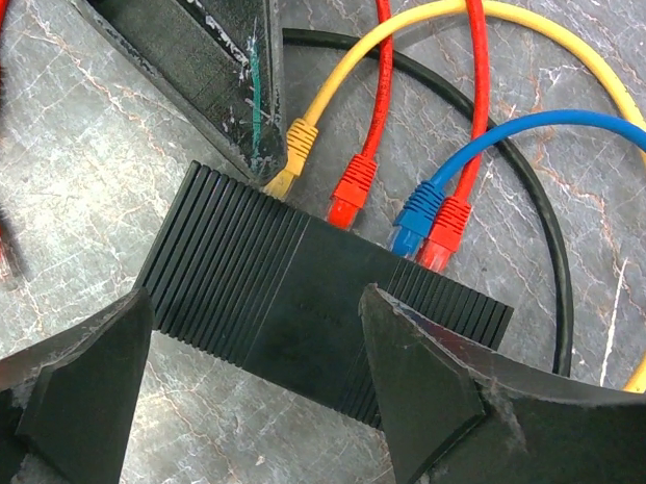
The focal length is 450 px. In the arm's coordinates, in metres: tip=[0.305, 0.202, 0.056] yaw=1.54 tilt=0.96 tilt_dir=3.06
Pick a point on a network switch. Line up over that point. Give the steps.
Network switch: at (311, 297)
Where the gripper would land: (251, 295)
Offset right in the image: about 0.023 m
Offset up in the image: about -0.001 m
Image right, in the arm's axes = (cos(yaw), sin(yaw)) = (cos(1.54), sin(1.54)) = (0.031, 1.000)
Image up, in the arm's axes = (-sin(yaw), cos(yaw)) = (-1.000, 0.031)
Move = offset right * image right + offset up * image up = 0.023 * (0.031, 1.000) + (-0.001) * (-1.000, 0.031) = (0.002, 0.023) m
New position = tip + move = (0.305, 0.202) + (0.002, 0.023) = (0.307, 0.225) m
Length of the move = sqrt(0.002^2 + 0.023^2) = 0.023 m
Lined up already (within 0.02 m)? 0.023 >= 0.02, so no
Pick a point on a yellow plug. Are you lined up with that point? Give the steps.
Yellow plug: at (299, 136)
Where the gripper would land: (251, 295)
Offset right in the image: about 0.019 m
Offset up in the image: about 0.065 m
Image right, in the arm's axes = (cos(yaw), sin(yaw)) = (cos(1.54), sin(1.54)) = (0.031, 1.000)
Image up, in the arm's axes = (-sin(yaw), cos(yaw)) = (-1.000, 0.031)
Move = offset right * image right + offset up * image up = 0.019 * (0.031, 1.000) + 0.065 * (-1.000, 0.031) = (-0.064, 0.021) m
New position = tip + move = (0.305, 0.202) + (-0.064, 0.021) = (0.241, 0.223) m
Length of the move = sqrt((-0.064)^2 + 0.021^2) = 0.067 m
Lined up (within 0.02 m)? 0.067 >= 0.02, so no
